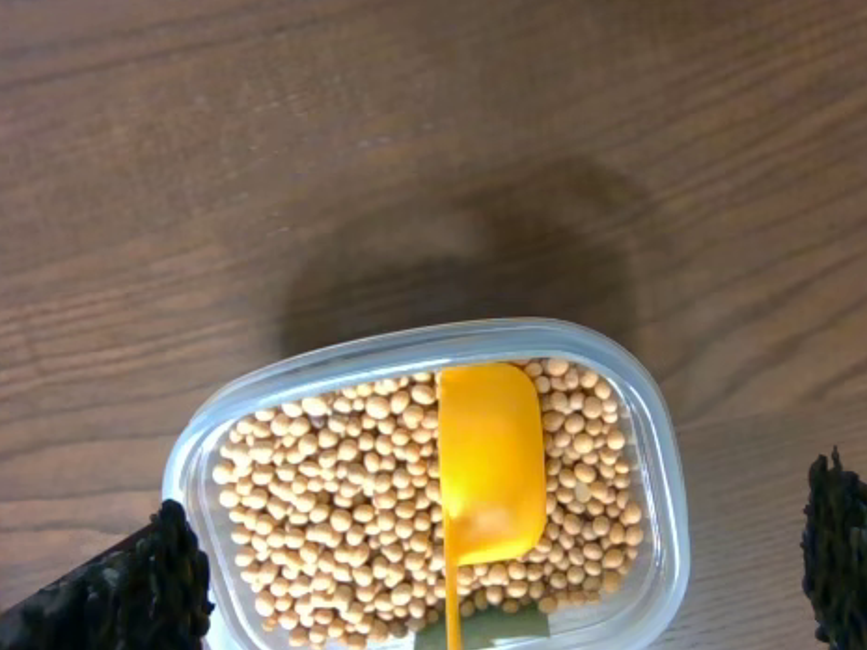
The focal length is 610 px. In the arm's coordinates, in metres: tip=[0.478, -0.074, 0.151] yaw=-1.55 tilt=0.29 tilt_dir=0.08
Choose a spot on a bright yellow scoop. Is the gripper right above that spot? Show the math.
Bright yellow scoop: at (489, 414)
Spot straight below the gripper: (488, 395)
Offset right in the image ≈ 0.001 m
Offset up in the image ≈ -0.006 m
Image right, in the arm's axes = (cos(yaw), sin(yaw)) = (cos(-1.55), sin(-1.55)) = (0.021, -1.000)
Image up, in the arm's axes = (-sin(yaw), cos(yaw)) = (1.000, 0.021)
Move = offset right * image right + offset up * image up = 0.001 * (0.021, -1.000) + (-0.006) * (1.000, 0.021) = (-0.006, -0.001) m
Target = tip + move = (0.478, -0.074) + (-0.006, -0.001) = (0.472, -0.075) m
Length of the move = sqrt((-0.006)^2 + (-0.001)^2) = 0.006 m
Lined up (within 0.02 m)? 0.006 < 0.02, so yes
